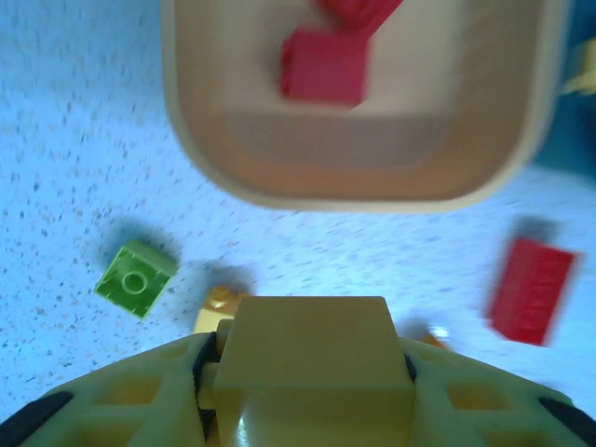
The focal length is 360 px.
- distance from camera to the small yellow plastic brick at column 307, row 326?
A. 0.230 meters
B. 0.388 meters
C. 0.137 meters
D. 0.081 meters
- D
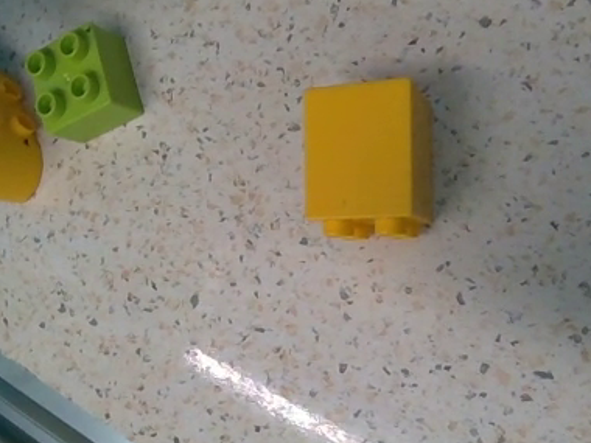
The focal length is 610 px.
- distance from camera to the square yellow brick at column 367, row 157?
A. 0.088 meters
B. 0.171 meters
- B
